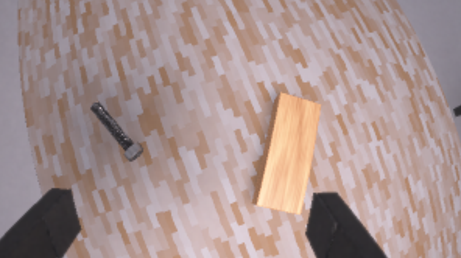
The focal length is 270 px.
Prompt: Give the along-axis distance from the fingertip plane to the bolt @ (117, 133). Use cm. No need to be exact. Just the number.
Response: 22

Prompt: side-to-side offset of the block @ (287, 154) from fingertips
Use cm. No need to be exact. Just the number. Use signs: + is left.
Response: -10

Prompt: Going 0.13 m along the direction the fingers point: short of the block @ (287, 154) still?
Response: yes

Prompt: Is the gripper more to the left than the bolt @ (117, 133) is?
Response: no

